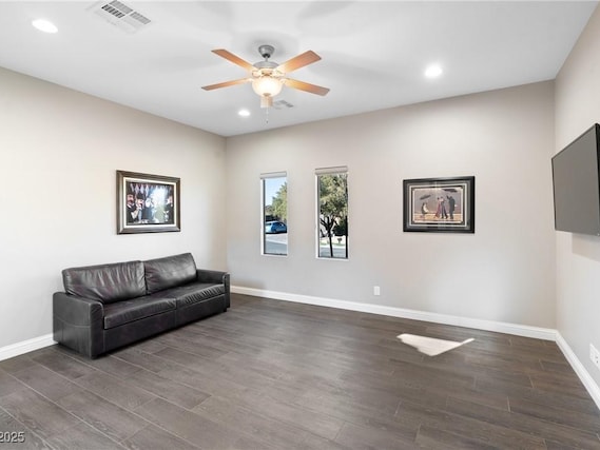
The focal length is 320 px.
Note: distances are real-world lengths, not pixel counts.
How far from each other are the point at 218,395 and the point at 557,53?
4318 mm

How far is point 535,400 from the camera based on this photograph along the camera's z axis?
7.92 feet

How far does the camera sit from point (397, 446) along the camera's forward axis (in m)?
1.96

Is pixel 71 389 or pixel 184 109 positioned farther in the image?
pixel 184 109

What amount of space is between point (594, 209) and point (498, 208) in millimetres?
1745

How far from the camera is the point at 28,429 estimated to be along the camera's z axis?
7.09 feet

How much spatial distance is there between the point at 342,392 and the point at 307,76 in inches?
123

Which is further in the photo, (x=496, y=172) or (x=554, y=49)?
(x=496, y=172)

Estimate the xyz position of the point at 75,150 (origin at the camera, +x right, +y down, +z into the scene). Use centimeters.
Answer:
(-271, -91, 385)

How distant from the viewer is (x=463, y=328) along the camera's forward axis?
3998mm

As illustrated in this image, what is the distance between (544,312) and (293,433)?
10.7ft

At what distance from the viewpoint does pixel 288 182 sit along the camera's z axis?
17.7ft

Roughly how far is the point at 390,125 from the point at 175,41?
2.94 m

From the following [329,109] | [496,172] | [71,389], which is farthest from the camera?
[329,109]

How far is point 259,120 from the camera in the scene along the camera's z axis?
5.08 meters

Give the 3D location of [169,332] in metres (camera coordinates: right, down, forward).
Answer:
(-1.62, 1.33, 3.95)

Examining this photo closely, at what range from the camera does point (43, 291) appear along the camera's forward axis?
3.55m

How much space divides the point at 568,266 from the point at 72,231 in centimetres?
544

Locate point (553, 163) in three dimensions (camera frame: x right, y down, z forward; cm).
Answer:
(246, -59, 305)

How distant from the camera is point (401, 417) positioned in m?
2.24

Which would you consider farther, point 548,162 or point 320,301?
point 320,301

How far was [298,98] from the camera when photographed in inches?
163

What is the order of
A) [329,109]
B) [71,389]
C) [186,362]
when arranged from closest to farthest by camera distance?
[71,389] → [186,362] → [329,109]
